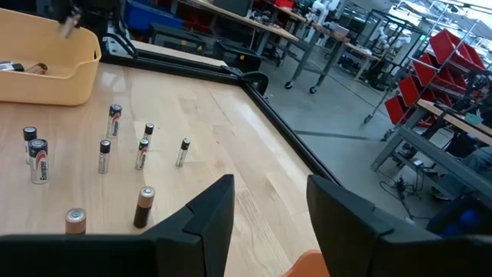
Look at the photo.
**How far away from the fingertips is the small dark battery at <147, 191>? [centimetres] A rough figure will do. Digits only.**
15

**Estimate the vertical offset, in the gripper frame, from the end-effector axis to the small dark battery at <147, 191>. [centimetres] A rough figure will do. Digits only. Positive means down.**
7

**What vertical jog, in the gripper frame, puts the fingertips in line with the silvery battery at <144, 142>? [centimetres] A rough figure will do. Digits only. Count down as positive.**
5

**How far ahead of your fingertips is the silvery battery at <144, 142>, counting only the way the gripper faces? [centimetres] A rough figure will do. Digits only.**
17

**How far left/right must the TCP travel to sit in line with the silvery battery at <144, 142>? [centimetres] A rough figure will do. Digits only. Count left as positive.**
13

